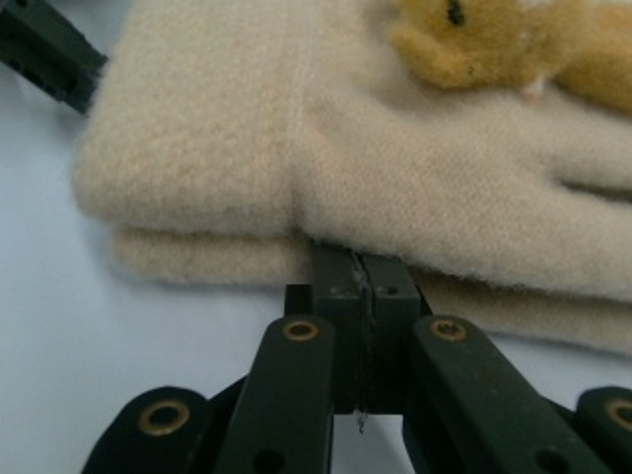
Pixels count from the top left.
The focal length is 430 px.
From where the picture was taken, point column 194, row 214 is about 0.10 meters away.
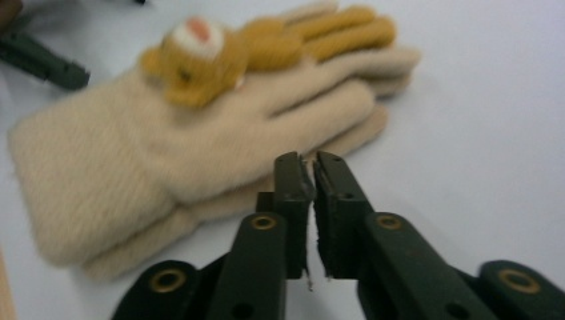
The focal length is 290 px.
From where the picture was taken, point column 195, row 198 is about 0.12 meters away.
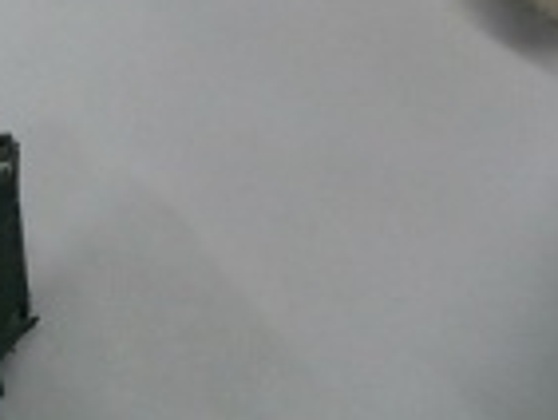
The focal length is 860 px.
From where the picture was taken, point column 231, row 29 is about 0.13 meters away.
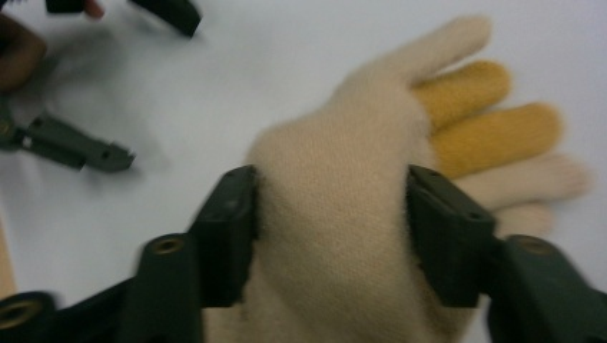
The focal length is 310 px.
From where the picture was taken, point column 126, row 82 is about 0.19 meters away.
